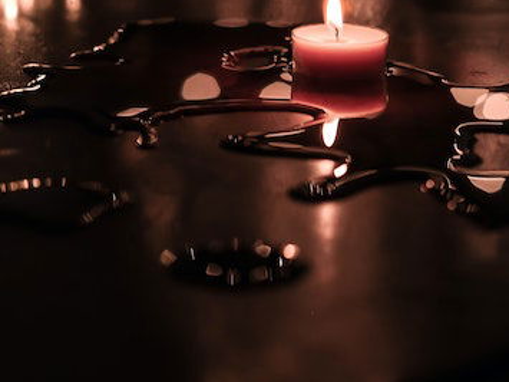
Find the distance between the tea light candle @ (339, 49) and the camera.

65.4 cm

